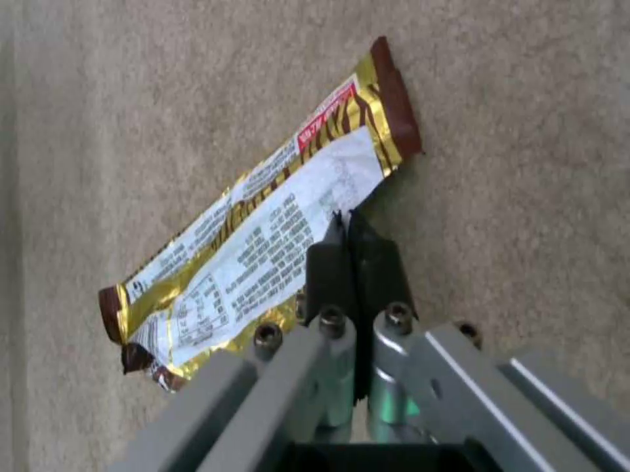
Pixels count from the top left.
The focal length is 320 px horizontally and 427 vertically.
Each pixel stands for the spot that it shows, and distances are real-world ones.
[INFO] distance between the point at (491, 331) and the point at (415, 229): 43 mm.
[INFO] distance between the point at (172, 295) and the point at (52, 312): 189 mm.
[INFO] distance between the point at (237, 118) and the point at (41, 58): 263 mm.
